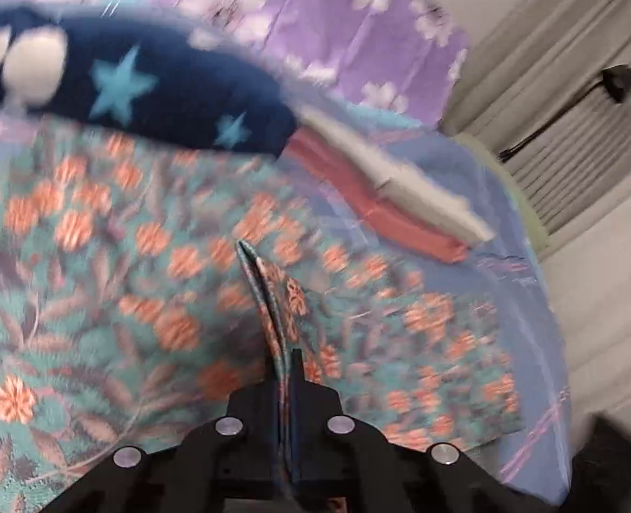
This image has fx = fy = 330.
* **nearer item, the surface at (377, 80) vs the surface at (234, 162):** the surface at (234, 162)
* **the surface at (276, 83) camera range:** 0.23 m
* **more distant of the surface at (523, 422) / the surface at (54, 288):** the surface at (523, 422)
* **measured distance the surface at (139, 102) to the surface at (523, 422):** 0.45 m
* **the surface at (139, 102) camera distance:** 0.18 m
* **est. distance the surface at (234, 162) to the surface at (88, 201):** 0.11 m
